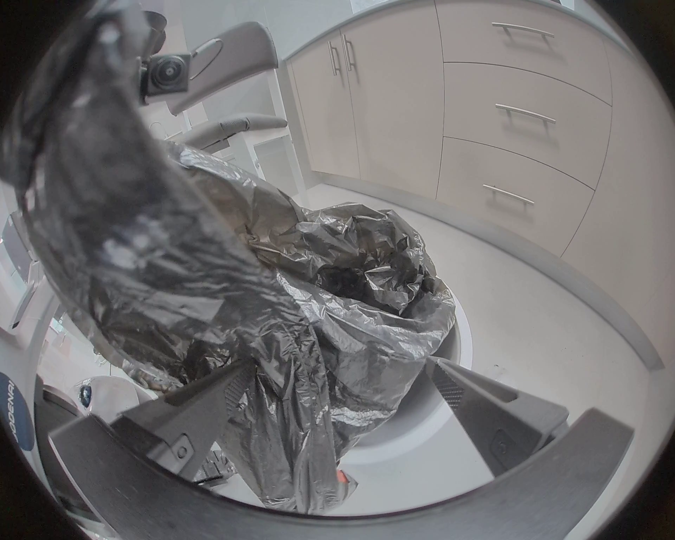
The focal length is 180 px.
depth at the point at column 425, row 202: 677 mm
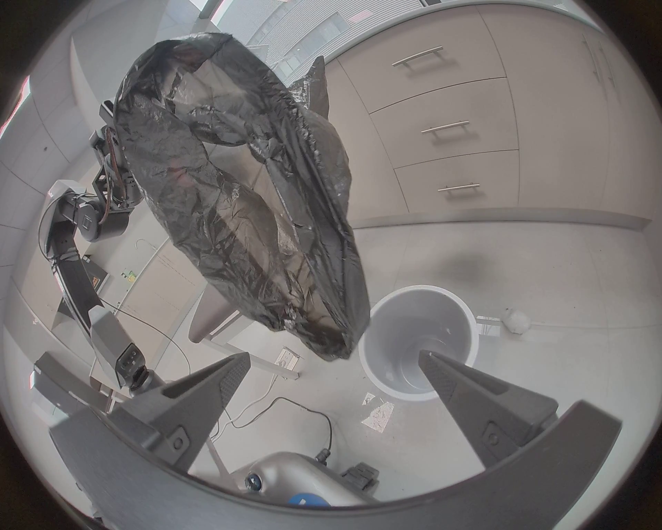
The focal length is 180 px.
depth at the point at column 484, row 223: 618 mm
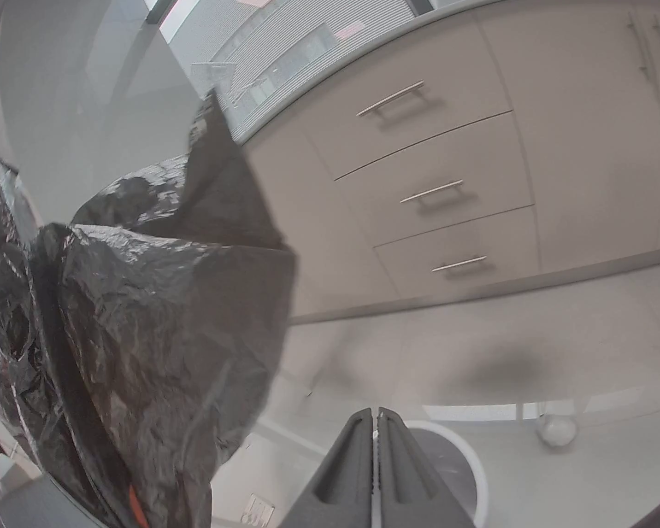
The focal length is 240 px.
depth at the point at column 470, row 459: 218 mm
